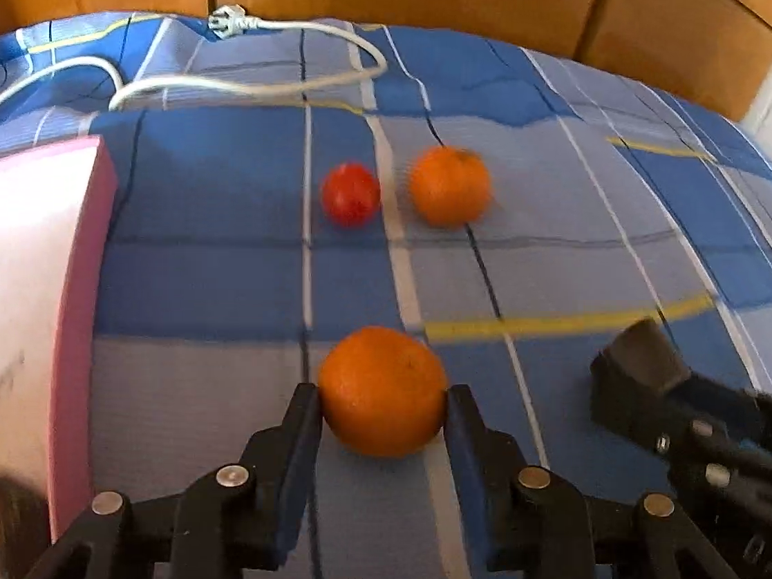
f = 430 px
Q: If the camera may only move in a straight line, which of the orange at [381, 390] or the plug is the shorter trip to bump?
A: the orange
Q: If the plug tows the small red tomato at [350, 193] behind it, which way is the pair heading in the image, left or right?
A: left
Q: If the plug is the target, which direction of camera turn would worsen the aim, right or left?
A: right
